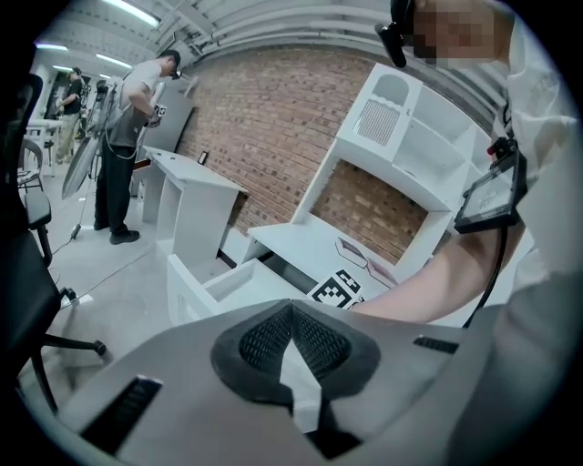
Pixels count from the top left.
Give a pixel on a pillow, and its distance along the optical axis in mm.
Not visible

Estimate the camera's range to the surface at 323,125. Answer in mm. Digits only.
890

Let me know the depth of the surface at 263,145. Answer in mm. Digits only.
1075

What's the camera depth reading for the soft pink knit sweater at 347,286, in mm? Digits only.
Not visible

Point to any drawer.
229,281

